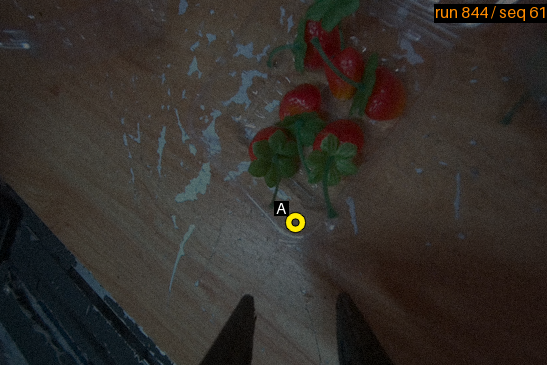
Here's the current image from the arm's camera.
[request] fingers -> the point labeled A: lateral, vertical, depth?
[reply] 0.2 cm left, 0.5 cm up and 4.9 cm forward
